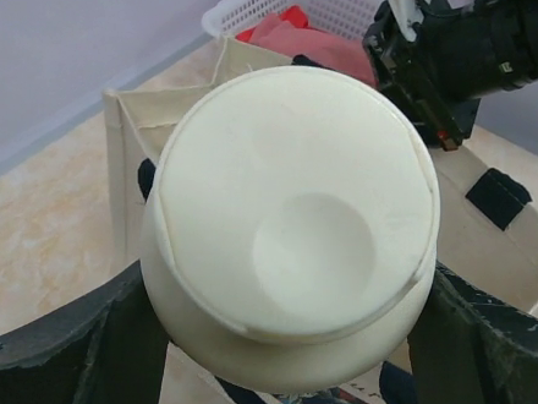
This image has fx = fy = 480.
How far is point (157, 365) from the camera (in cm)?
12.4
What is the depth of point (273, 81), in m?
0.097
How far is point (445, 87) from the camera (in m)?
0.305
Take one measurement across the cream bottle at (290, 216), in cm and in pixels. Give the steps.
Real size ≈ 6.9 cm
Endpoints: (272, 393), (307, 67)
Size in the image = √((307 − 272)² + (393 − 67)²) = 328 px
